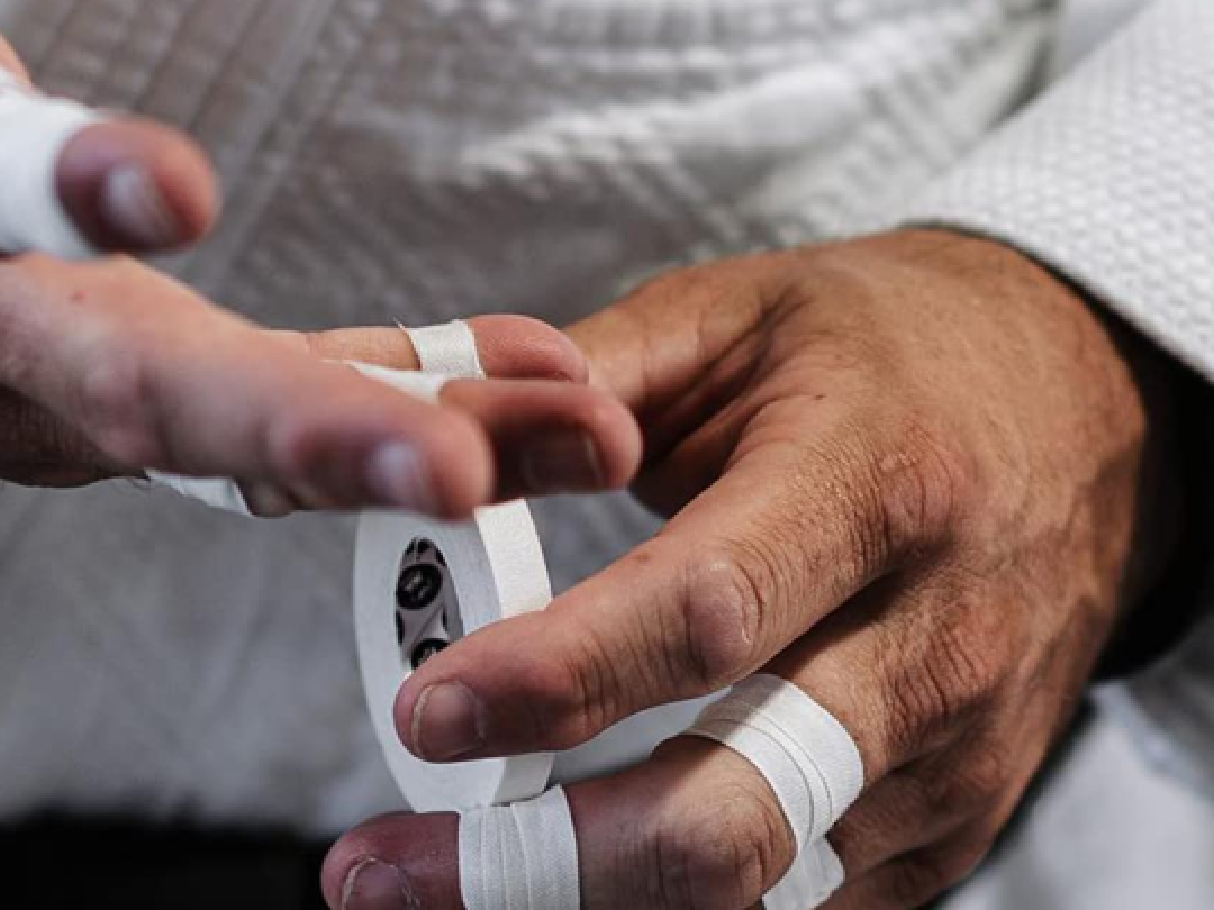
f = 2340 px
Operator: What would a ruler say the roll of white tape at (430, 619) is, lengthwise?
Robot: roughly 5 centimeters
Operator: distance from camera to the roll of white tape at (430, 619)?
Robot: roughly 44 centimeters
